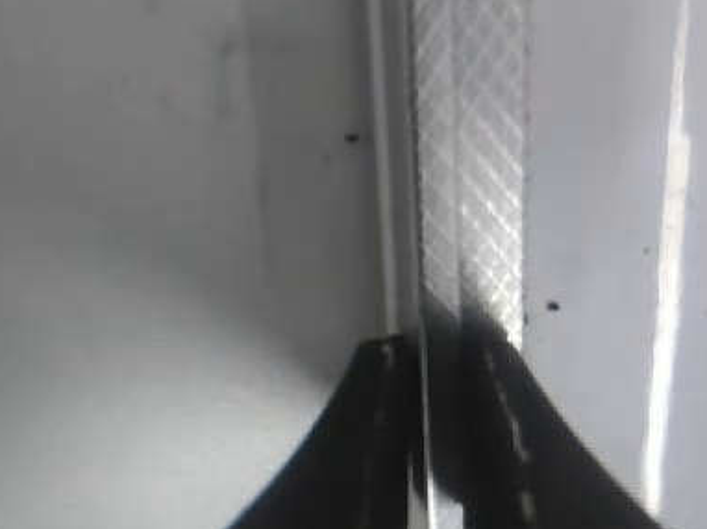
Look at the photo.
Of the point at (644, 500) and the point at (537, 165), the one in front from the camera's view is the point at (537, 165).
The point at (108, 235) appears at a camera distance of 0.113 metres.
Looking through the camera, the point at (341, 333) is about 0.127 metres away.
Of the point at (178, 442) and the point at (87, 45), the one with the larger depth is the point at (178, 442).
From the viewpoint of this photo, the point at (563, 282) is 0.128 metres away.
